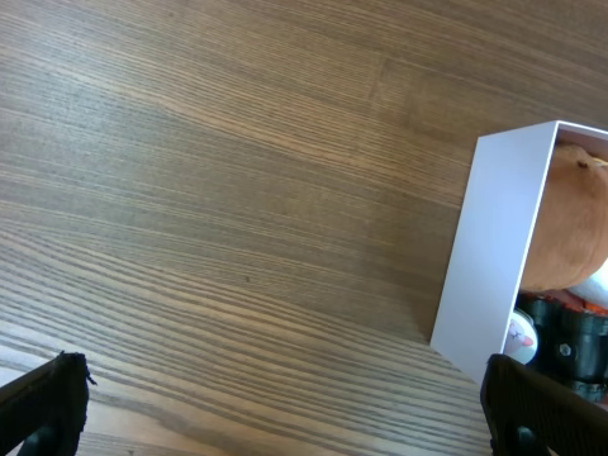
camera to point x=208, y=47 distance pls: Close to 32.2 cm.
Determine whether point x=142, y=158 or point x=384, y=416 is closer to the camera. Point x=142, y=158 sits closer.
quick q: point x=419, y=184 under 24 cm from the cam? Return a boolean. False
